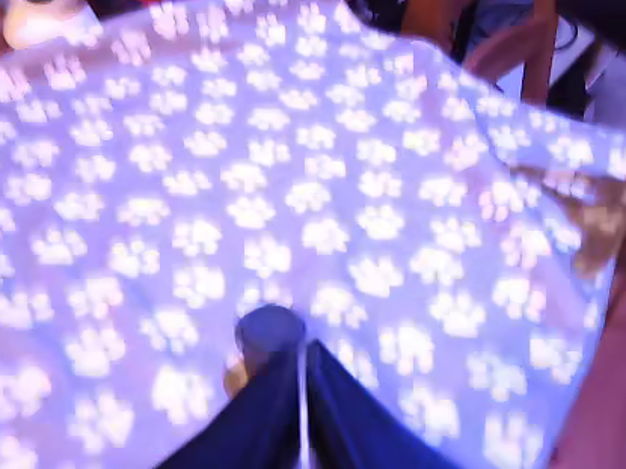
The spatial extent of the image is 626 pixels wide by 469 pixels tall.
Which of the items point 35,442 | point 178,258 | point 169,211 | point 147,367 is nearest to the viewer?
point 35,442

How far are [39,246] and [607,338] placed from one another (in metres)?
0.346

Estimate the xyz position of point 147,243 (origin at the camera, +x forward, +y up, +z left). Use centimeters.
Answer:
(43.2, -0.6, 10.7)

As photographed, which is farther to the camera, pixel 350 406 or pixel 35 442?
pixel 35 442

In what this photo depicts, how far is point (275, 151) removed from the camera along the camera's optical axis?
519 millimetres

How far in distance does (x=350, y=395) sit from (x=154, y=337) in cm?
29.0

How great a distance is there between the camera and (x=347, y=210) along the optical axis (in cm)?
47.3

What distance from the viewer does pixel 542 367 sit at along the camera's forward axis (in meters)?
0.385

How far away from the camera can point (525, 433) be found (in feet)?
1.159

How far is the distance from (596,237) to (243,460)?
436 mm

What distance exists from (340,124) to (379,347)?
22.9cm

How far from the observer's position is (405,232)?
460 mm

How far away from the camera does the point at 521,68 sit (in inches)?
39.99

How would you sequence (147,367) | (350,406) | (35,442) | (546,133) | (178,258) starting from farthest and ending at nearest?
(546,133), (178,258), (147,367), (35,442), (350,406)

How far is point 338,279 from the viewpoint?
0.422 m

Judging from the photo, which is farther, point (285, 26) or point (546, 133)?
point (285, 26)

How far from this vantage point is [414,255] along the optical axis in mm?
445

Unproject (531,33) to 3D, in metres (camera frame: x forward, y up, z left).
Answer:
(0.965, 0.281, -0.304)

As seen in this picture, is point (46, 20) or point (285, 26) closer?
point (46, 20)

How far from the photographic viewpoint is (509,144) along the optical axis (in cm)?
54.9

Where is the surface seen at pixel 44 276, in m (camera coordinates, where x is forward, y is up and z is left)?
(0.403, -0.026, 0.162)

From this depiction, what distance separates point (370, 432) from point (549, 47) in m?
1.009

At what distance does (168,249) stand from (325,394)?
1.110 ft
